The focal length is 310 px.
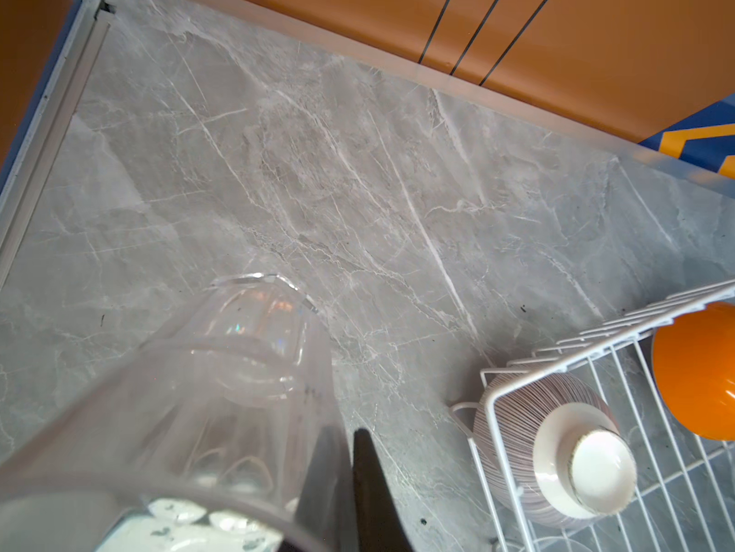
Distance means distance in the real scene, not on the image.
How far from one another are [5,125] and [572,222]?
53.1 centimetres

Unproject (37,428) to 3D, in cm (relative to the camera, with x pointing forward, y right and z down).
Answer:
(21.7, -25.1, 10.9)

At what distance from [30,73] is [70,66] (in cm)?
3.1

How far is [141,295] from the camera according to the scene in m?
0.241

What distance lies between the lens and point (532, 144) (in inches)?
13.10

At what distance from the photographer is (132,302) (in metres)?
0.239

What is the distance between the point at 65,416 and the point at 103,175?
0.182 metres

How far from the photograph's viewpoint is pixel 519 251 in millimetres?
316

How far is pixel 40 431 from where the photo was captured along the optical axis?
217 millimetres

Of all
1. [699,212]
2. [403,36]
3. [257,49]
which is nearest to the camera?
[257,49]

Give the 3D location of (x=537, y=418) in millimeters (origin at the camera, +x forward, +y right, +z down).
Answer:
(220, 114, 90)

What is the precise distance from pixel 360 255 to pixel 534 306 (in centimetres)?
17.5

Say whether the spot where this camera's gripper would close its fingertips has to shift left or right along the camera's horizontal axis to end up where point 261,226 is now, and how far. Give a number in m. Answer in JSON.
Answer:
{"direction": "left", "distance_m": 0.087}

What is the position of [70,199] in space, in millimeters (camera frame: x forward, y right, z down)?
(237, -247, -59)

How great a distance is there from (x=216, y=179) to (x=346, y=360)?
18.8 centimetres

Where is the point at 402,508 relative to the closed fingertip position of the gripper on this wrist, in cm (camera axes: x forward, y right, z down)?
(17.2, 3.7, 13.3)

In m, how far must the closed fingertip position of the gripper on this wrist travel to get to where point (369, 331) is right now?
0.182

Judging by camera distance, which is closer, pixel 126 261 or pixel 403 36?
pixel 126 261

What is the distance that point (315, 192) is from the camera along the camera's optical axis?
0.280 metres

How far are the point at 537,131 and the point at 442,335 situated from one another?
0.226 m

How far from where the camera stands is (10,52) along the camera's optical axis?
231 mm

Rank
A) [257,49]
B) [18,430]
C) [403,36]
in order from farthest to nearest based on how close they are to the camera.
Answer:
1. [403,36]
2. [257,49]
3. [18,430]

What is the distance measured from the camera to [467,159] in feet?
1.035

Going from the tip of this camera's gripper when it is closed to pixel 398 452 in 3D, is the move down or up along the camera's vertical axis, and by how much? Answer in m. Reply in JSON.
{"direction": "down", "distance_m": 0.092}

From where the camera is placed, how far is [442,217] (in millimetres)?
303

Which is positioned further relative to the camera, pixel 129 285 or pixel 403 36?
pixel 403 36

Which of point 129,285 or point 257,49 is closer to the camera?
point 129,285
